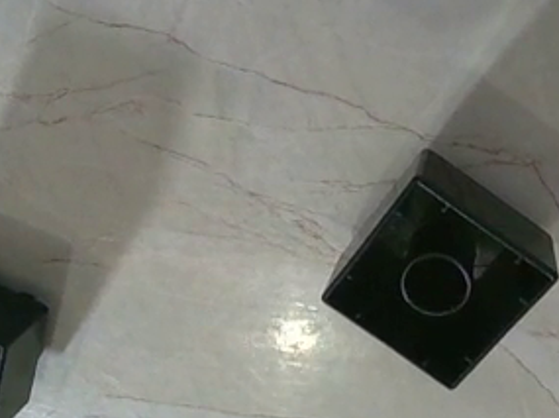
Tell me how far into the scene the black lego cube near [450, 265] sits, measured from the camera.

14 centimetres

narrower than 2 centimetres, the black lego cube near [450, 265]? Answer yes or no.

No

